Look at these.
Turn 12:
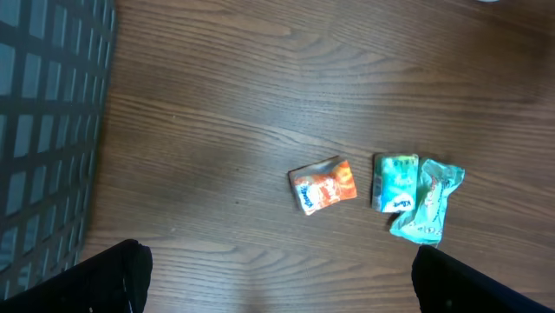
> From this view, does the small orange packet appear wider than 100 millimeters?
nope
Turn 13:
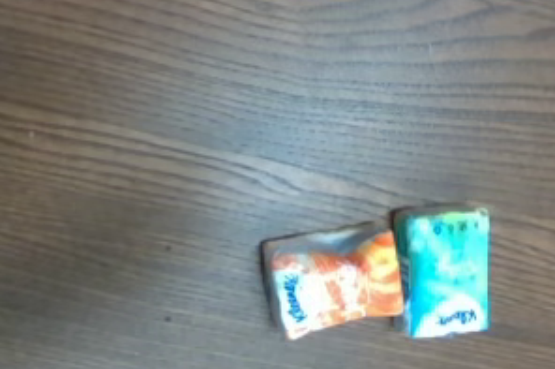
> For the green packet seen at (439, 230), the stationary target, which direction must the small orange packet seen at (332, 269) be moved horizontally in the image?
right
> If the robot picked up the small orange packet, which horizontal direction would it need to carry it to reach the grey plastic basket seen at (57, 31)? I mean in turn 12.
left
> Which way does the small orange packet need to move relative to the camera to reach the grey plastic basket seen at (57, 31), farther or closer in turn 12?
closer
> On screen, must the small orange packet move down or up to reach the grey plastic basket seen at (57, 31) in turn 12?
up
